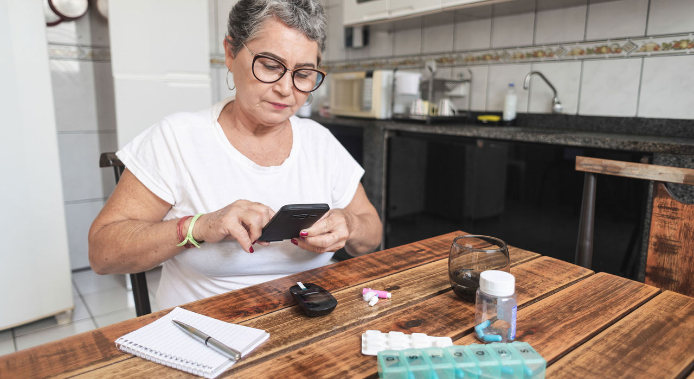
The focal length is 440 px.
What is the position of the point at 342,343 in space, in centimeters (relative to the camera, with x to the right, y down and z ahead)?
(-1, 23, 67)

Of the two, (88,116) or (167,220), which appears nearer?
(167,220)

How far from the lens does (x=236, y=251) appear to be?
111 centimetres

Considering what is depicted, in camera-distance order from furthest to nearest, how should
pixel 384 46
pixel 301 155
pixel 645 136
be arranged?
pixel 384 46 > pixel 645 136 > pixel 301 155

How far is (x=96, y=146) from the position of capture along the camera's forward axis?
9.71ft

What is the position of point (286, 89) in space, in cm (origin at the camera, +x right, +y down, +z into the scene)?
(-16, -26, 113)

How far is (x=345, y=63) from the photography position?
12.3ft

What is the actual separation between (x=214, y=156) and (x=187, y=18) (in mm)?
1820

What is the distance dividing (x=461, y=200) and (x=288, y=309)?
1.73 meters

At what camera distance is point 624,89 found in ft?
7.10

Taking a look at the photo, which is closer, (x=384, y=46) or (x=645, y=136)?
(x=645, y=136)

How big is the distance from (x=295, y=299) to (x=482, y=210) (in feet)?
5.46

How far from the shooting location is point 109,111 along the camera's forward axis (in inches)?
116

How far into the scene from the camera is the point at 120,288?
273cm

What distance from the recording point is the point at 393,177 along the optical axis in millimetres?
2746

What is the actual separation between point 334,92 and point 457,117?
3.06ft

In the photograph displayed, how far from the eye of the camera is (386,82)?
281 cm

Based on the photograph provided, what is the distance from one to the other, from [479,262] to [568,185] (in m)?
1.30

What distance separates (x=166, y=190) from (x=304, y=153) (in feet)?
1.31

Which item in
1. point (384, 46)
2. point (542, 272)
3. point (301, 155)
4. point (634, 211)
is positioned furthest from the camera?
point (384, 46)

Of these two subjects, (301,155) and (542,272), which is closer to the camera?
(542,272)

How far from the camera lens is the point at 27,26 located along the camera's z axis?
2020 millimetres

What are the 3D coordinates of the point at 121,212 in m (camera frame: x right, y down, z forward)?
(-0.53, 0.05, 1.04)
